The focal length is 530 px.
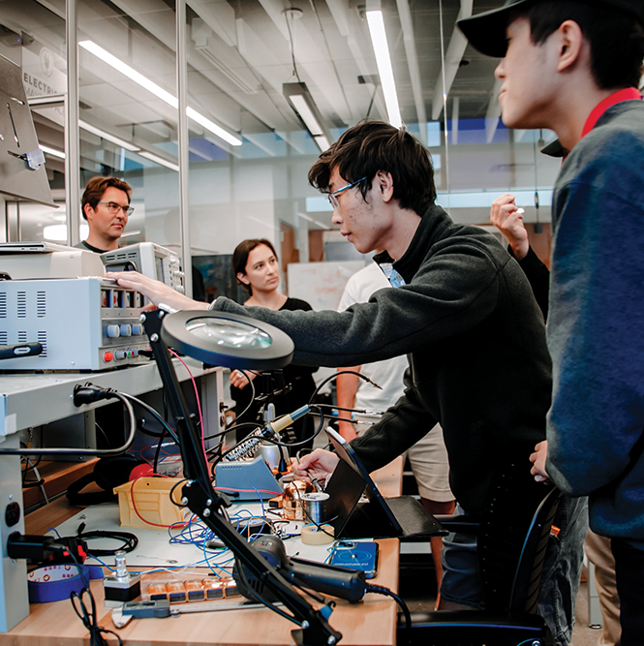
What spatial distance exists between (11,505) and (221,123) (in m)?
4.27

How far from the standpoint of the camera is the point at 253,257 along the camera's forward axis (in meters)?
2.74

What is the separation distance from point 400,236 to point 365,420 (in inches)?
24.7

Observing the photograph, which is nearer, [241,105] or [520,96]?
[520,96]

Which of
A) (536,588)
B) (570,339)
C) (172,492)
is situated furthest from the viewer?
(172,492)

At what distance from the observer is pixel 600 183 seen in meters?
0.60

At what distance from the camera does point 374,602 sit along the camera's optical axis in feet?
2.68

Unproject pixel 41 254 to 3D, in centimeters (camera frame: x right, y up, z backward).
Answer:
(-63, 15, -119)

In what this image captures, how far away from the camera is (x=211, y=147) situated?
4520 millimetres

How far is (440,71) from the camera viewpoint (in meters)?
4.19

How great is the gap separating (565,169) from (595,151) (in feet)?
0.16

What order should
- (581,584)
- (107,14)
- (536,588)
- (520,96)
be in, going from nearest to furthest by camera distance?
(520,96) < (536,588) < (581,584) < (107,14)

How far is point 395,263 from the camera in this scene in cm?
122

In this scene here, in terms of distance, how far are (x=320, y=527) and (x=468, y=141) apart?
371 cm

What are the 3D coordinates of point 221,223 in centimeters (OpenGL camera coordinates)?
(-83, 83, -439)

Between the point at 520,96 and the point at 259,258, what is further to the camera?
the point at 259,258

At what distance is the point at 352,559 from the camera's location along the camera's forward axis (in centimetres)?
95

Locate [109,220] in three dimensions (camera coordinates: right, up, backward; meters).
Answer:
(-1.12, 0.54, -2.80)

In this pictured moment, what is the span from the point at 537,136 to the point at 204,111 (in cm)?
273

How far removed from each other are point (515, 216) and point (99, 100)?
12.6 feet

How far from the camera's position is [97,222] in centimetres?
281

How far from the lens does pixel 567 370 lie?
619 millimetres

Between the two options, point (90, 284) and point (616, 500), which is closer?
point (616, 500)
